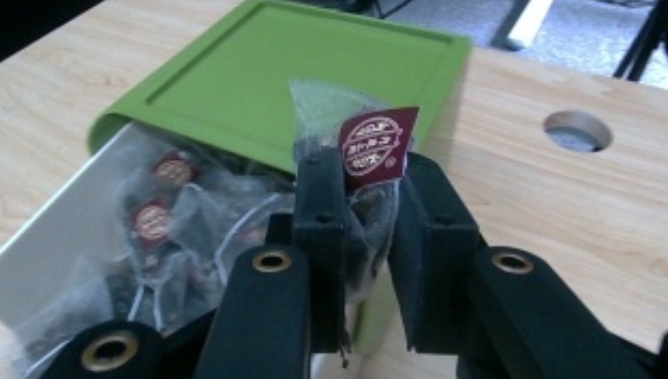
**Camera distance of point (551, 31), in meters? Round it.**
Roughly 1.55 meters

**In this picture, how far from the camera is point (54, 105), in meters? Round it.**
Roughly 0.42 meters

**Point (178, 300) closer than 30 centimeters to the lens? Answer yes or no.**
Yes

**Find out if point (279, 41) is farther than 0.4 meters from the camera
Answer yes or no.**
No

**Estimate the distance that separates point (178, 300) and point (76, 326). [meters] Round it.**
Roughly 0.04 meters

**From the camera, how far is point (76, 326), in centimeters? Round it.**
Roughly 19 centimeters

